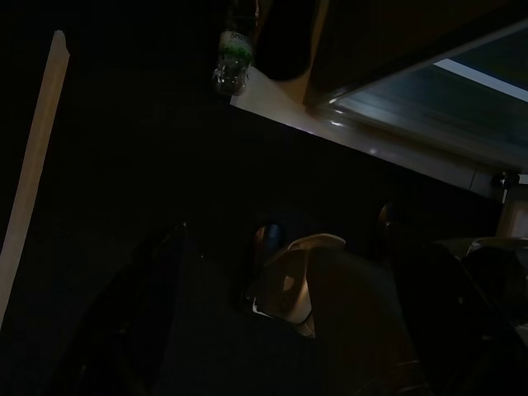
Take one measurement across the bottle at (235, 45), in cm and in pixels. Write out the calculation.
Physical span ~ 4.8 cm
Opposite edges: (220, 43), (251, 49)
Apparent span = sqrt((251 - 220)**2 + (49 - 43)**2) = 32 px
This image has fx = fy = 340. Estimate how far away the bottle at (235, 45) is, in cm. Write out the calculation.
Depth = focal length * physical span / apparent span = 340 * 4.8 / 32 = 51.0 cm
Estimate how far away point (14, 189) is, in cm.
50.0
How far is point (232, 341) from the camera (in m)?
0.622
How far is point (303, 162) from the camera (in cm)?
61.4
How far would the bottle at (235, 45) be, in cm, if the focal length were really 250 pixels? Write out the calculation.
Depth = focal length * physical span / apparent span = 250 * 4.8 / 32 = 37.5 cm
